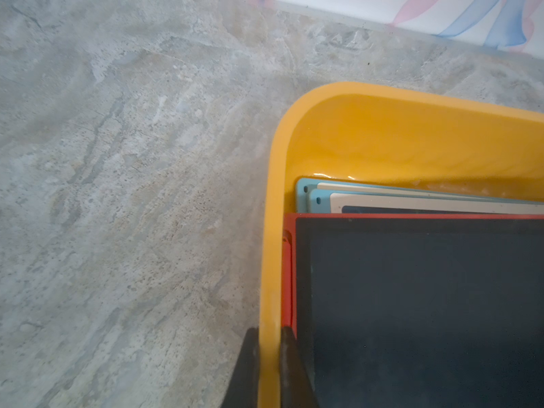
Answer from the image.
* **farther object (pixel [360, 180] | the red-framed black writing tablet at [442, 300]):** Pixel [360, 180].
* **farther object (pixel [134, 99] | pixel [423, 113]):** Pixel [134, 99].
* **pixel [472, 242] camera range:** 15.0 centimetres.
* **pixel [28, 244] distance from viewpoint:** 13.9 centimetres.
